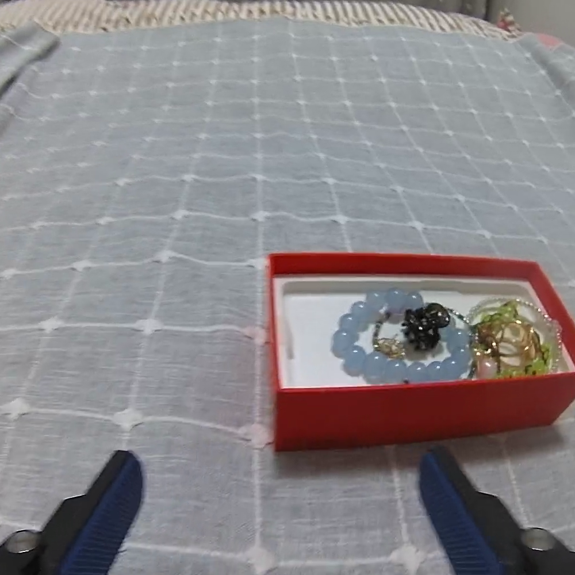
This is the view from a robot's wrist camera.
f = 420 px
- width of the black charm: 2.6cm
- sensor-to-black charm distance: 21.3cm
